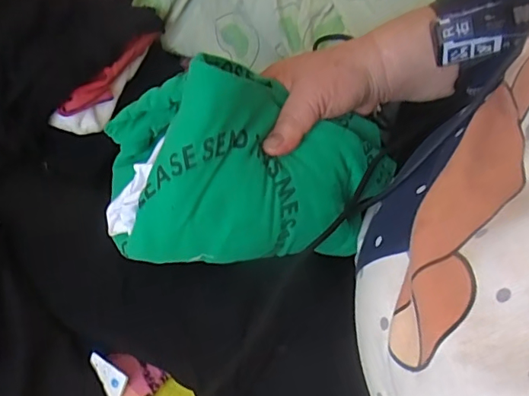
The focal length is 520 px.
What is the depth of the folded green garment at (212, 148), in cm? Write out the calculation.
Edges: (106, 133), (381, 133)
Actual size ≈ 20.9 cm
Size in pixels = 381 - 106 = 275 px
Depth = focal length * actual size / size in pixels = 520 * 20.9 / 275 = 39.5 cm
